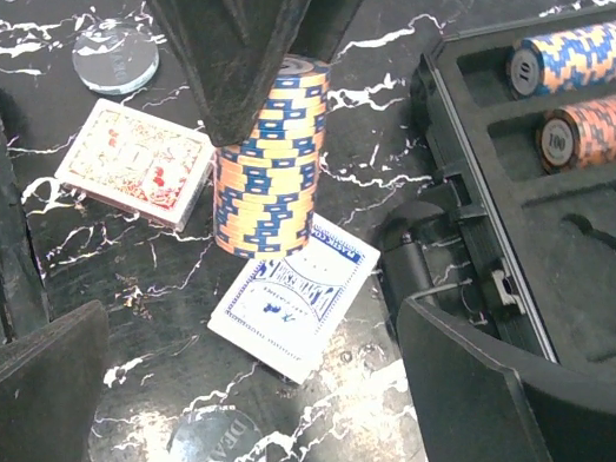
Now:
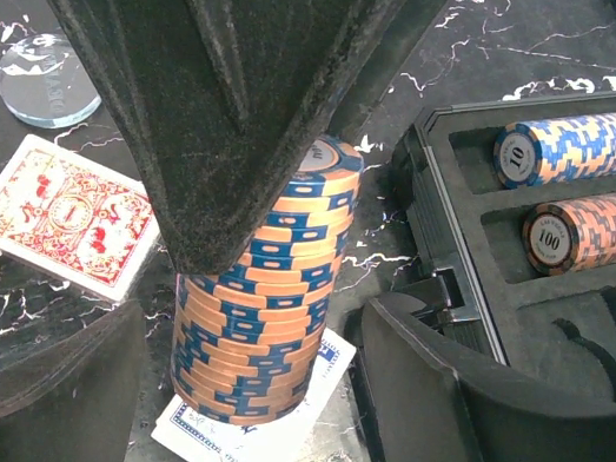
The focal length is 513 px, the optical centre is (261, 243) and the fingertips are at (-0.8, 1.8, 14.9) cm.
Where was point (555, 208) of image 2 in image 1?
[559, 111]
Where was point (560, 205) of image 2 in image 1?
[563, 108]
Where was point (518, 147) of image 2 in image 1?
[525, 62]
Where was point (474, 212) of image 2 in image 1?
[480, 123]
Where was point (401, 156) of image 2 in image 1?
[416, 85]
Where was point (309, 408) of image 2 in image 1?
[339, 305]
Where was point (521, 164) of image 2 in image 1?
[529, 77]
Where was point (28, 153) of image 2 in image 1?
[100, 113]
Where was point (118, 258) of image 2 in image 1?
[174, 189]
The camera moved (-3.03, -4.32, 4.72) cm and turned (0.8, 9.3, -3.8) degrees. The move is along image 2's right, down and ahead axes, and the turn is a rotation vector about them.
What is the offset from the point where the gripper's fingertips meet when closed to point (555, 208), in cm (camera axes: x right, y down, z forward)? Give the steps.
In image 1: (559, 111)
Lens distortion: small
Corrected for the turn = (559, 111) rotated by (-0.8, -9.3, 3.8) degrees = (463, 144)
Disparity in x = 463 - 555 = -92 px
Pixels from centre = 463 - 261 = 202 px
Depth = (focal length · move right - pixels from centre · move ahead) / disparity = (513 · (-3.03) - 202 · 4.72) / (-92) = (-1554.39 - 953.44) / (-92) = -2507.83 / (-92) = 27.3 cm
Right of the camera ≈ 15.9 cm
Down from the camera ≈ -1.9 cm
From the fingertips = (right, down, depth) - fingertips = (15.9, -1.9, 27.3) - (-0.8, 1.8, 14.9) = (16.7, -3.7, 12.4) cm
Would closing now pinch that exact spot? no
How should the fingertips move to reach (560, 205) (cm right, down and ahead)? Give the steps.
In image 1: (563, 108)
Lens distortion: small
Corrected for the turn = (563, 108) rotated by (-0.8, -9.3, 3.8) degrees = (466, 142)
Disparity in x = 466 - 560 = -94 px
Pixels from centre = 466 - 261 = 205 px
Depth = (focal length · move right - pixels from centre · move ahead) / disparity = (513 · (-3.03) - 205 · 4.72) / (-94) = (-1554.39 - 967.6) / (-94) = -2521.99 / (-94) = 26.8 cm
Right of the camera ≈ 15.8 cm
Down from the camera ≈ -2.0 cm
From the fingertips = (right, down, depth) - fingertips = (15.8, -2.0, 26.8) - (-0.8, 1.8, 14.9) = (16.6, -3.8, 11.9) cm
Would closing now pinch that exact spot? no
